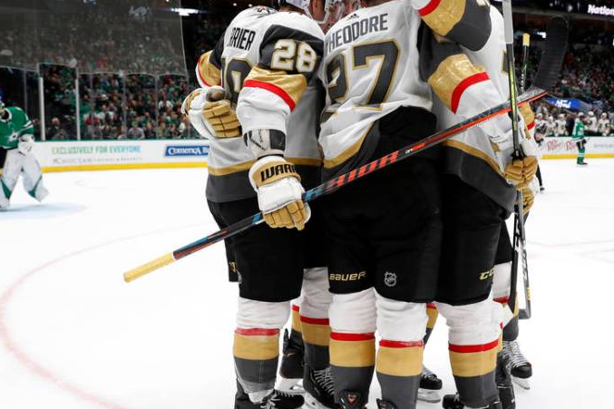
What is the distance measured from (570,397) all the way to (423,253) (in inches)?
42.3

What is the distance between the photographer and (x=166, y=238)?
6.13 metres

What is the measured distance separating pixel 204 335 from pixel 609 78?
96.5 feet

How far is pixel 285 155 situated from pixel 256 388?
0.76m

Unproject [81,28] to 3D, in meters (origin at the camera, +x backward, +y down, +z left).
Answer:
(-12.71, -3.23, 4.13)

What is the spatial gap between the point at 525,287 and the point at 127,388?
1582 mm

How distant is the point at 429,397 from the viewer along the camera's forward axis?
98.9 inches

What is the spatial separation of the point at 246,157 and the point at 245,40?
1.25ft

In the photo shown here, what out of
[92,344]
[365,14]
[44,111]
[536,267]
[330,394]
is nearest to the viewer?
[365,14]

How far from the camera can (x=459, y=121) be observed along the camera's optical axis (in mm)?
1972

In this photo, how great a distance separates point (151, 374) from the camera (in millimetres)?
2841

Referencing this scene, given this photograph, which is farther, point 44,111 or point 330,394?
point 44,111

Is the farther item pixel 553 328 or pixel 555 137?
pixel 555 137

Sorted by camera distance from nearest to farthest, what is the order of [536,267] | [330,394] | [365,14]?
1. [365,14]
2. [330,394]
3. [536,267]

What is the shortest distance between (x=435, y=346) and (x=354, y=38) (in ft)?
5.59

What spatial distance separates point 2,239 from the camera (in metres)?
6.17

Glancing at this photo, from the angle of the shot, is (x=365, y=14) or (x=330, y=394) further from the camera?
(x=330, y=394)

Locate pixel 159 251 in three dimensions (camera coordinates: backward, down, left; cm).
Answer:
(-560, 39, 120)

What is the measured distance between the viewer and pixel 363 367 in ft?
6.47

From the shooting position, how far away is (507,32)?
190 cm

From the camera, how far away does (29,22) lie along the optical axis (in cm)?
1232

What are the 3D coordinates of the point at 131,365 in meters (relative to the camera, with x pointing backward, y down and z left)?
(-2.94, 0.69, 0.75)

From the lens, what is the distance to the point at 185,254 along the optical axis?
2227 millimetres
